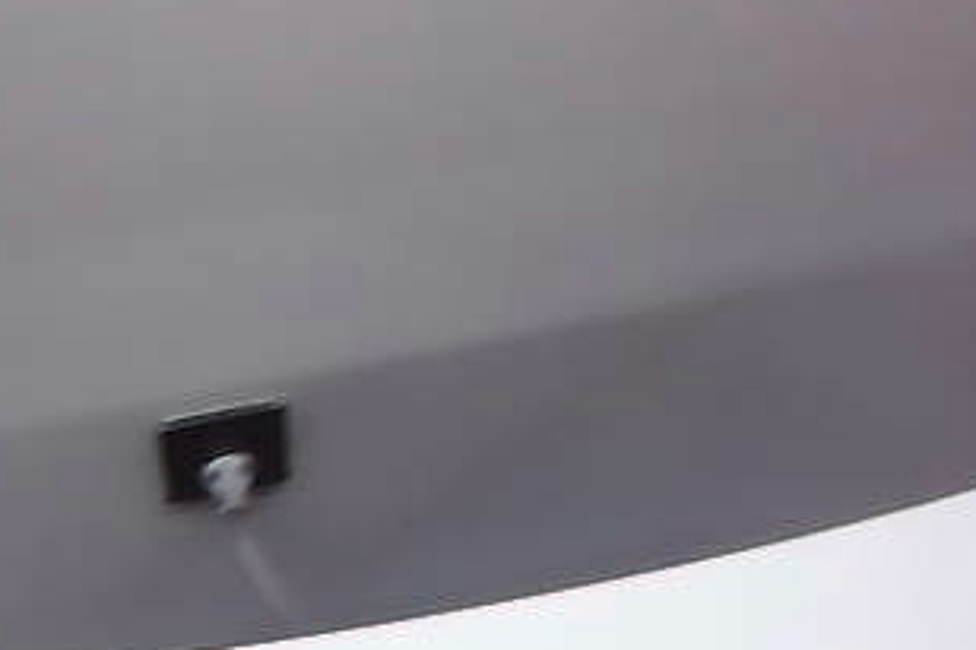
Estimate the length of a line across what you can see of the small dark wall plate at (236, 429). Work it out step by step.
True span ≈ 8.1 cm
Edges: (163, 462), (285, 442)
Span in the image = sqrt((285 - 163)^2 + (462 - 442)^2) = 124 px
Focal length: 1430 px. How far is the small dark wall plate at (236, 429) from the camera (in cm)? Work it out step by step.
Distance from the camera = focal length * true span / span in the image = 1430 * 8.1 / 124 = 93.4 cm
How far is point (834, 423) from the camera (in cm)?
108.4
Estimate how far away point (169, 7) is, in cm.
70.0
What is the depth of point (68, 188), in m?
0.76
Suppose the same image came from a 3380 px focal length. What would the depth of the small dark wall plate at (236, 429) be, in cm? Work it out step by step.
Distance from the camera = focal length * true span / span in the image = 3380 * 8.1 / 124 = 220.8 cm
